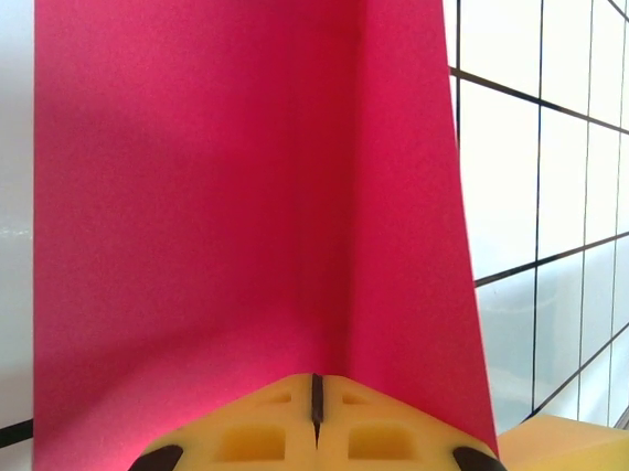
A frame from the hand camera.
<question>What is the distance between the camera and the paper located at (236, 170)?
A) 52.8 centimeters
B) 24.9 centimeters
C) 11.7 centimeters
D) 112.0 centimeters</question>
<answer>C)</answer>
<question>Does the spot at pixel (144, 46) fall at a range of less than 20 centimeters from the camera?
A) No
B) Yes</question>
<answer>B)</answer>
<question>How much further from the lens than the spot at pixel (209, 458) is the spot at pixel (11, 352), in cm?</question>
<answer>2.4 centimeters.</answer>
